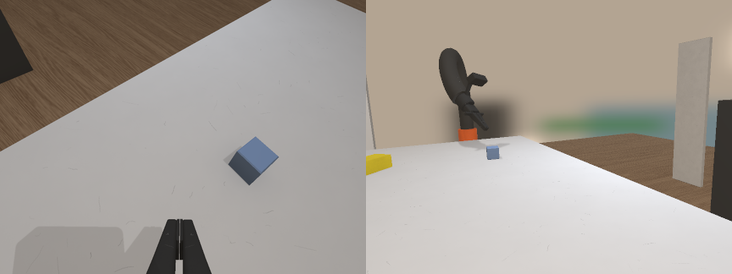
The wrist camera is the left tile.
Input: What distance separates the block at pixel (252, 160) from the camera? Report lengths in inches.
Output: About 8.7 in.
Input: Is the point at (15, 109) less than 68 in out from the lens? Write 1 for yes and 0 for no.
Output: 1
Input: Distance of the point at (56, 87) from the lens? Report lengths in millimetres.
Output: About 1408 mm.
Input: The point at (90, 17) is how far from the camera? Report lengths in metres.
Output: About 1.920 m.
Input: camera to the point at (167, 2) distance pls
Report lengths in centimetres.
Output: About 226.5 cm.
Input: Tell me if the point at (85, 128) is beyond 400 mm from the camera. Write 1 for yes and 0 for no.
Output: 0
